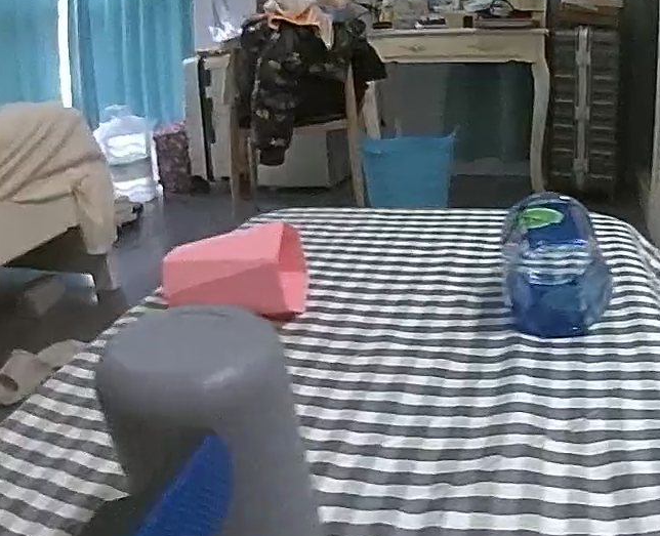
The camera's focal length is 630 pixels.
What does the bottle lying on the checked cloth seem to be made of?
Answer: It seems to be made of clear plastic.
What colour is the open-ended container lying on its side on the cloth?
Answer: It is pink.
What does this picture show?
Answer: A gripper's view of a room, with a bottle and an open-ended container lying on a checked cloth, and a desk, a chair and curtains in the background.
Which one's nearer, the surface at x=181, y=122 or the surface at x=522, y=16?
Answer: The surface at x=522, y=16, I think.
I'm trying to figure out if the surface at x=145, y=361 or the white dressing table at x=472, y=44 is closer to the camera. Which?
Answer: The surface at x=145, y=361 is nearer the lens.
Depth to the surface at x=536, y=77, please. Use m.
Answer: It's roughly 2.22 m from the lens.
